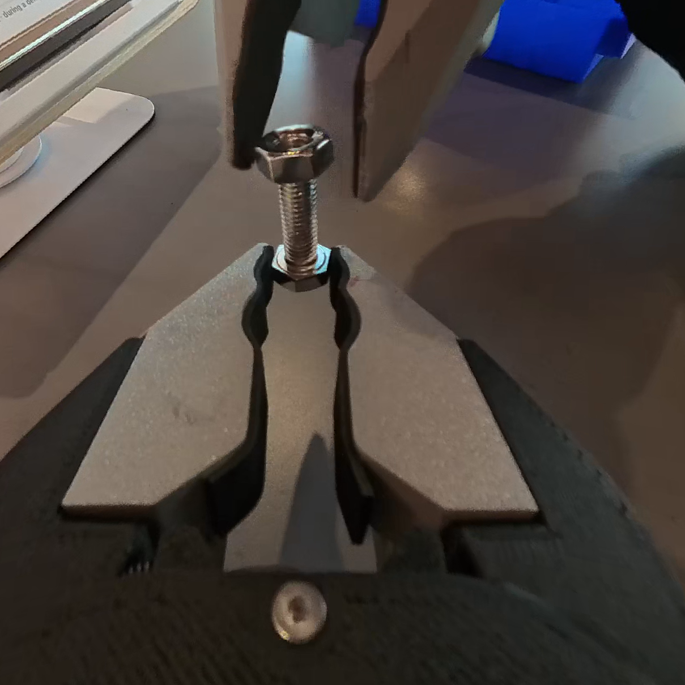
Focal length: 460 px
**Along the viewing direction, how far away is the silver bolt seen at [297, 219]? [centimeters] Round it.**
11 cm from the camera.

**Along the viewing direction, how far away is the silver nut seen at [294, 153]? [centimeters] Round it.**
10 cm from the camera.

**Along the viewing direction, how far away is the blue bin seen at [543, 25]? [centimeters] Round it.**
32 cm from the camera.

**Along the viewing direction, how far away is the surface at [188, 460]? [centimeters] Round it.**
7 cm from the camera.

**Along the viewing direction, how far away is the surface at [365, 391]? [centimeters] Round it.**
8 cm from the camera.

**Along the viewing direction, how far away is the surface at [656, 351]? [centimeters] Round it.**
22 cm from the camera.

